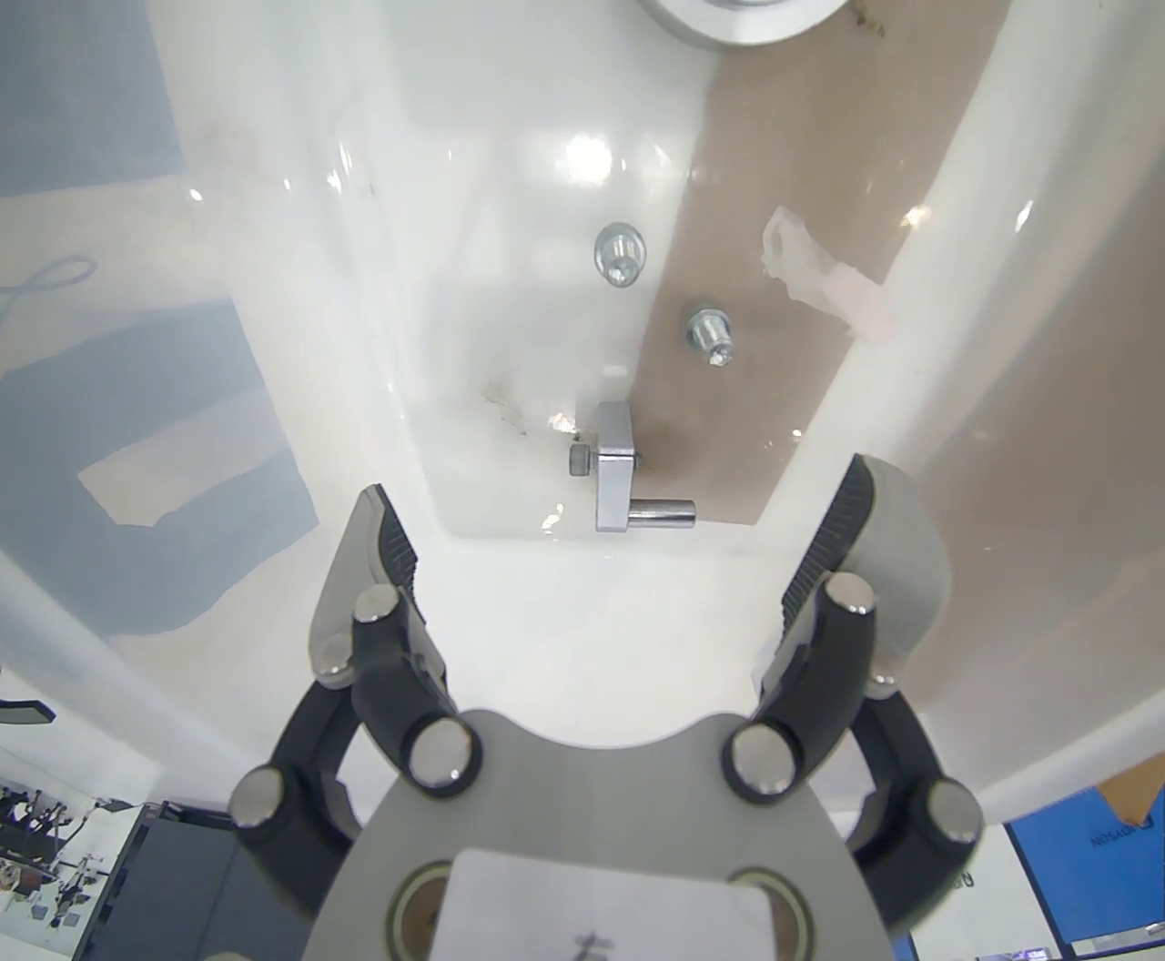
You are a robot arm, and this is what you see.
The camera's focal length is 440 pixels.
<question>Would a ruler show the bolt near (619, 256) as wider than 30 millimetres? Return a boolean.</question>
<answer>false</answer>
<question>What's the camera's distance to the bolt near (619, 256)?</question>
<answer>11.0 centimetres</answer>
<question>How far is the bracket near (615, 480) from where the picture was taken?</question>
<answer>13.4 centimetres</answer>
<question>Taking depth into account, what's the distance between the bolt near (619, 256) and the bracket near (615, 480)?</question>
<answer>6.3 centimetres</answer>
